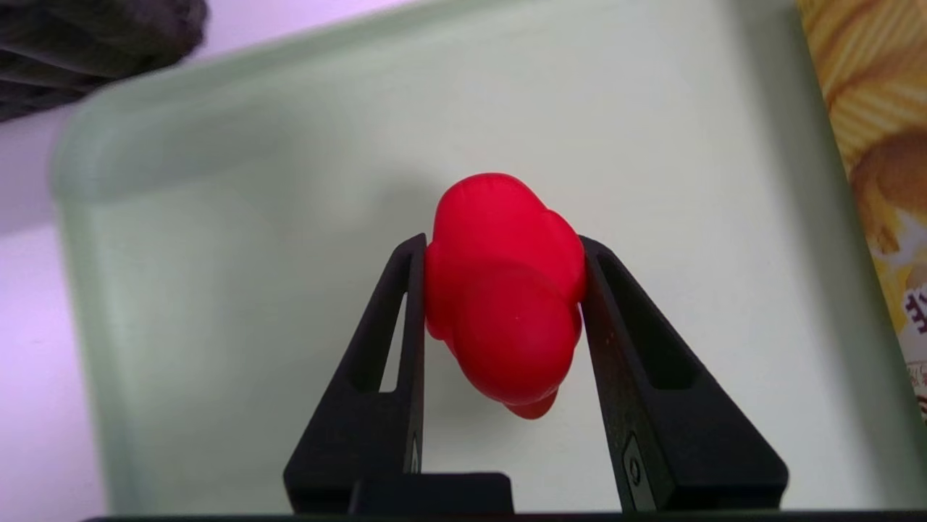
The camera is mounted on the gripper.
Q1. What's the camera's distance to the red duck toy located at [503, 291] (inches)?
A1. around 4.3 in

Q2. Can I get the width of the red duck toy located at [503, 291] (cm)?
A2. around 4.2 cm

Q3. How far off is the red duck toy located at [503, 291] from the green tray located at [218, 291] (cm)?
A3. around 13.2 cm

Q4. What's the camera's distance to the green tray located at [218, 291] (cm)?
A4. around 18.5 cm

